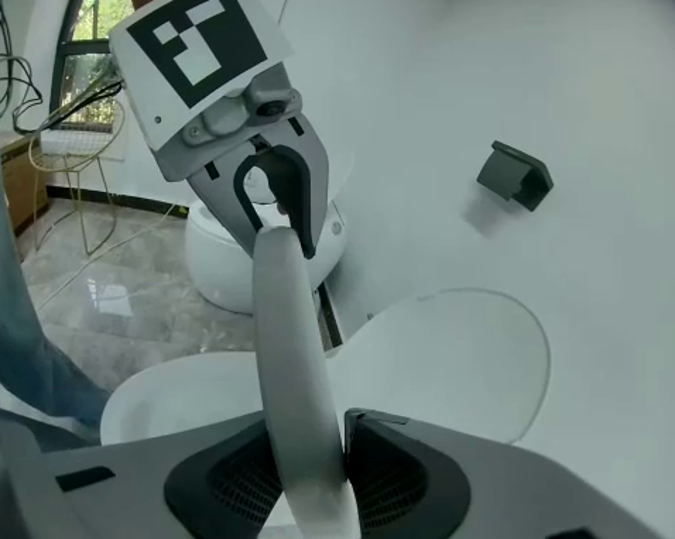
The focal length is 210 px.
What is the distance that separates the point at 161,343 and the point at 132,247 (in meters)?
0.67

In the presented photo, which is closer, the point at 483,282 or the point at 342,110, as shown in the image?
the point at 483,282

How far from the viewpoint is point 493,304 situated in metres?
0.30

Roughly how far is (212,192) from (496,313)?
39.2 cm

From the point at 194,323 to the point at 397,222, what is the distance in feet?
3.31

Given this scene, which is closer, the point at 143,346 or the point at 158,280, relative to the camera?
the point at 143,346

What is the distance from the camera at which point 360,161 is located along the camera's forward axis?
4.419ft

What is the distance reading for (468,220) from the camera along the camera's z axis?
0.65 metres

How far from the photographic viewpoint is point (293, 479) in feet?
0.20

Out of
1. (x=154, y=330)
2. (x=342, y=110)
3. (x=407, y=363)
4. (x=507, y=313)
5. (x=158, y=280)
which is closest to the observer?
(x=507, y=313)

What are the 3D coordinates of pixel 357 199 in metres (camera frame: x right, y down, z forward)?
(0.123, -0.418, 1.264)

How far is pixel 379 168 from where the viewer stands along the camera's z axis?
1151 mm

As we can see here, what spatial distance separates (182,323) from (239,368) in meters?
0.59

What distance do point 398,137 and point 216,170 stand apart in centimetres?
120.3

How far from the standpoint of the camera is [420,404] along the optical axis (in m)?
0.32

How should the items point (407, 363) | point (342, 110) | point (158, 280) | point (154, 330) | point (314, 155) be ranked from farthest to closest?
point (342, 110)
point (158, 280)
point (154, 330)
point (407, 363)
point (314, 155)

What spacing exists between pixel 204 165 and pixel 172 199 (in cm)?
159.3

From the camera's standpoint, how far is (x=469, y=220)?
642 mm

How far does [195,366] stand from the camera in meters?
0.36

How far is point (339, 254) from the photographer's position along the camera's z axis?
947mm

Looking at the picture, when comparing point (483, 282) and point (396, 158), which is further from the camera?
point (396, 158)

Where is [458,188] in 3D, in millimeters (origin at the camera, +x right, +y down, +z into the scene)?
(426, -297, 703)

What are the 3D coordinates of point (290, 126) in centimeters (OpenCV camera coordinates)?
(-3.2, -10.5, 14.1)
